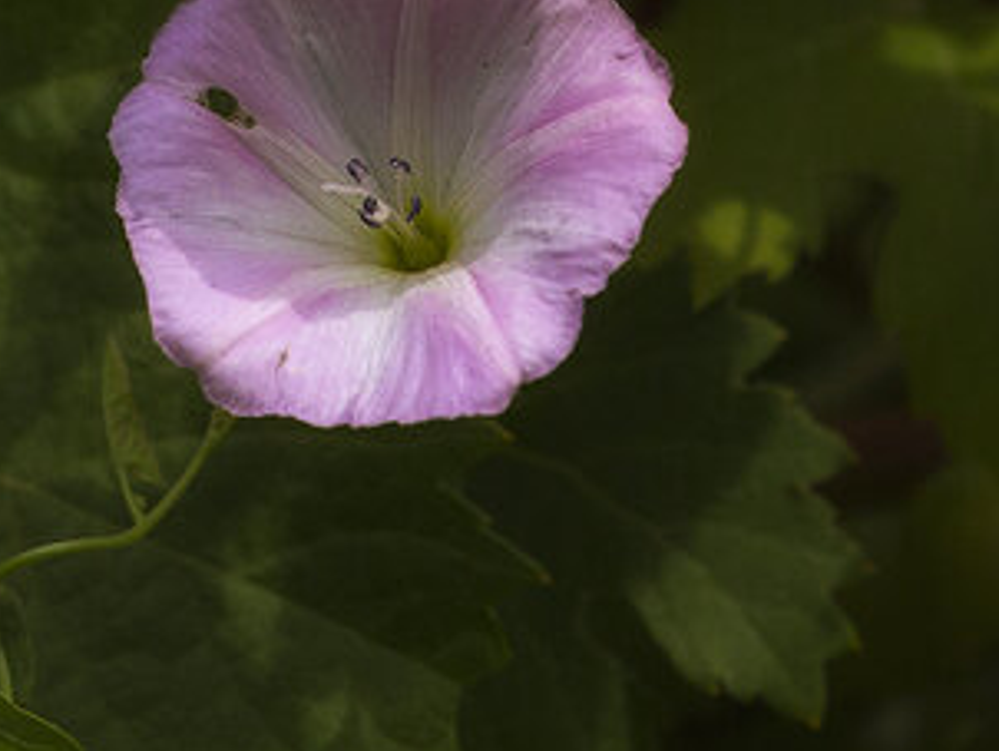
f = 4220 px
the pink morning glory flower at (388, 173) camera distance ... 22.2 cm
